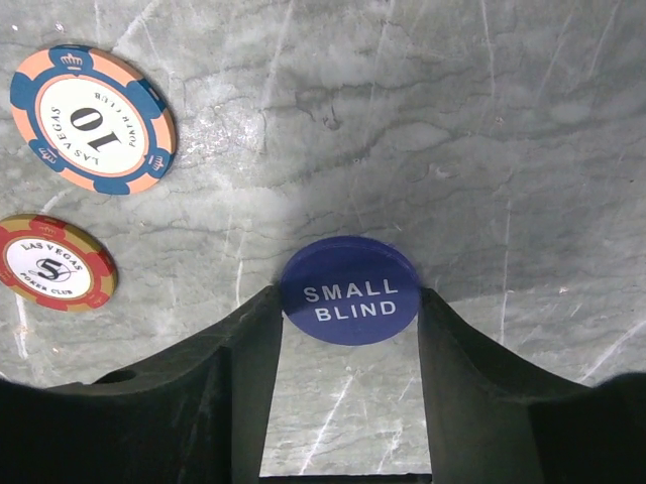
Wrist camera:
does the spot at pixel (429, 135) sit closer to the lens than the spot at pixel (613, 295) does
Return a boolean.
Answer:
true
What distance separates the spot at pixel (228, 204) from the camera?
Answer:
13.3 cm
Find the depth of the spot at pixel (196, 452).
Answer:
7.3 cm
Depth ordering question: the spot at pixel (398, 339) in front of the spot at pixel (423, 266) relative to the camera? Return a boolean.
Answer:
false
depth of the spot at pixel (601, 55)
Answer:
9.7 cm
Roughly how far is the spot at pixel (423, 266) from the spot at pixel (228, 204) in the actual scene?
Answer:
6.4 cm
